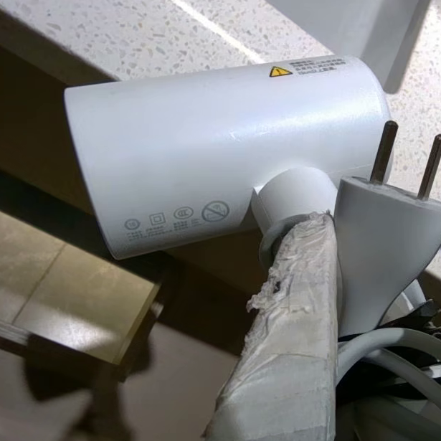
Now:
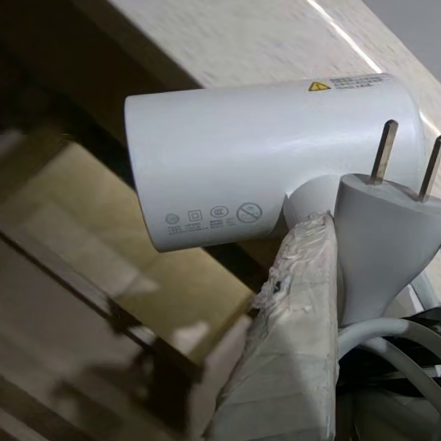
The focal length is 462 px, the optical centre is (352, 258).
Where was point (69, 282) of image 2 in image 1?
out of view
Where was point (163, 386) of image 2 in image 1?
[84, 405]
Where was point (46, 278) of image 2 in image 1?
out of view
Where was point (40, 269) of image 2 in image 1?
out of view
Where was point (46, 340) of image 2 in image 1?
out of view
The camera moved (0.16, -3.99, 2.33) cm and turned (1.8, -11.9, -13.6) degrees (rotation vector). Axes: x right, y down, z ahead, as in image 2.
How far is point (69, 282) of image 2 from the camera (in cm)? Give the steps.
Match in image 1: out of view, so can't triangulate
Depth by eye ≈ 63.7 cm
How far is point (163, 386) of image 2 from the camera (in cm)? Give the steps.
Match in image 1: (84, 405)
Lens distortion: small
Corrected for the turn = (84, 405) rotated by (-1.8, 11.9, 13.6) degrees = (172, 355)
Disparity in y = 355 - 386 = -31 px
Pixels from centre = 355 - 258 = 97 px
Depth = (focal length × move down - pixels from centre × move ahead) / disparity = (462 × (-3.99) - 97 × 2.33) / (-31) = (-1843.38 - 226.01) / (-31) = -2069.39 / (-31) = 66.8 cm
